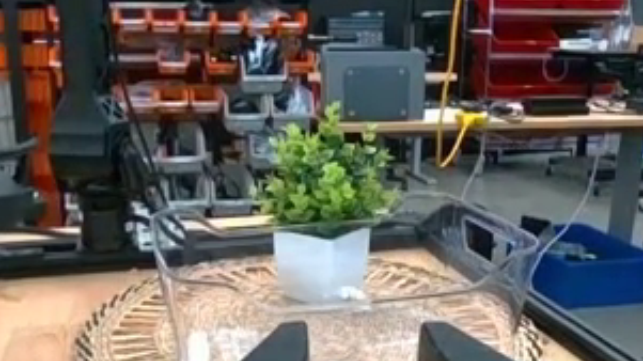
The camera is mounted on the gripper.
Depth estimate for the spot at (225,101), please. Round it.
approx. 246 centimetres

What's the camera's distance to the spot at (626,225)? Round it.
approx. 342 centimetres

what's the gap in depth from the spot at (509,236) to the spot at (223,274)
Round it.
approx. 19 centimetres

Which is closest to the camera between the spot at (30,110) and the spot at (436,28)?
the spot at (30,110)

Is it more than 200 centimetres from the camera to the spot at (20,48)?
yep

So how far is the spot at (626,225) from the spot at (509,236)? Round it.
approx. 321 centimetres

